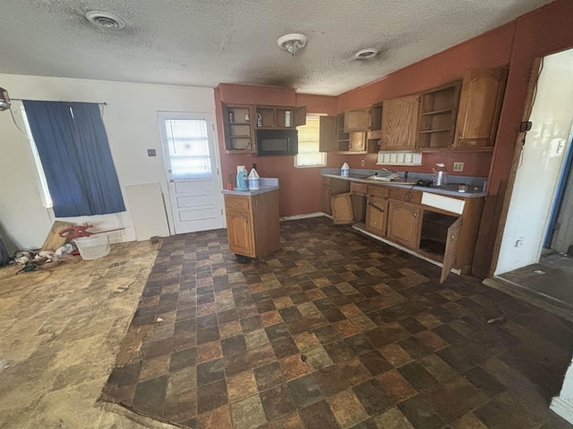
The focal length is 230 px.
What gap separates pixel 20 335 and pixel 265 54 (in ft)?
12.0

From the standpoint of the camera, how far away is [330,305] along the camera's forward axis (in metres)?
2.21

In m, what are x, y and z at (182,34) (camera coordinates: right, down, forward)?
(-1.02, -1.76, 2.25)

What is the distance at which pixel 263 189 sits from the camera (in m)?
3.21

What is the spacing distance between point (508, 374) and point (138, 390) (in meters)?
2.38

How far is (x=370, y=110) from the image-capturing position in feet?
13.1

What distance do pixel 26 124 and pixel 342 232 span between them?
510cm

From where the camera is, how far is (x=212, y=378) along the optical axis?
1.52 meters

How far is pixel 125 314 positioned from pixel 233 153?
9.40 feet

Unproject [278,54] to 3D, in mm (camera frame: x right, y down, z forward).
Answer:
(-92, -1938, 2797)

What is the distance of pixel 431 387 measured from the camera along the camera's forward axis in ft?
4.66

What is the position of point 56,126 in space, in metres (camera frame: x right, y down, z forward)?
(-3.37, -1.29, 3.38)

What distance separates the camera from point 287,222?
15.9 ft

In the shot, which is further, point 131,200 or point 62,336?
point 131,200

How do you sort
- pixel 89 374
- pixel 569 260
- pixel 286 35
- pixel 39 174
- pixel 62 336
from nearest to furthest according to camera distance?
pixel 89 374
pixel 62 336
pixel 286 35
pixel 569 260
pixel 39 174

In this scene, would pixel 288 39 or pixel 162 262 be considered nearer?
pixel 288 39

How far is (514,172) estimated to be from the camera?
225 cm

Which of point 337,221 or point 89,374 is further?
point 337,221

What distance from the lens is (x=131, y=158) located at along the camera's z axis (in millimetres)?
3914

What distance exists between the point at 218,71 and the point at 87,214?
122 inches

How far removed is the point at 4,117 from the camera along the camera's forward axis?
3230 millimetres

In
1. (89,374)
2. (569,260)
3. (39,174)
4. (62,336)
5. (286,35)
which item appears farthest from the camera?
(39,174)

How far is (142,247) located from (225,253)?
151 cm
